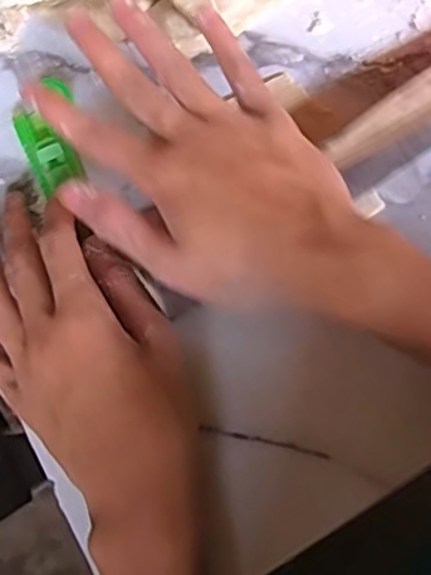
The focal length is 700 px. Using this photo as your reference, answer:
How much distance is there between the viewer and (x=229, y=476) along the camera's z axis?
0.367m

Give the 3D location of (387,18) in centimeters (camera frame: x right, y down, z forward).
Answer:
(10.4, -16.3, 41.4)

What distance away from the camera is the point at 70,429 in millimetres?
331

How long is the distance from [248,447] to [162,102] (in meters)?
0.177

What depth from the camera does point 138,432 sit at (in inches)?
12.68

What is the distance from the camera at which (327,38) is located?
409 mm

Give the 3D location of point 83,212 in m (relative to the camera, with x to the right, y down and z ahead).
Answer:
(-0.064, -0.037, 0.333)

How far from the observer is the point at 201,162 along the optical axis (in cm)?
32.4

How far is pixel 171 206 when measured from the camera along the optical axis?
0.323 metres

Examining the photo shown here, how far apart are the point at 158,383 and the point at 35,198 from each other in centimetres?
13.0

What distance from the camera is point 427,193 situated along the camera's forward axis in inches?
15.51

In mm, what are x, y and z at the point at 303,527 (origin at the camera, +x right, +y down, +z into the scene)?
(42, 115, 370)

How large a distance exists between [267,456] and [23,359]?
13.1cm

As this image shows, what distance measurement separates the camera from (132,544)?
0.317 m

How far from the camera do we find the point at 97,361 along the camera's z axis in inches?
12.57

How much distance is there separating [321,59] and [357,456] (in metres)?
0.219
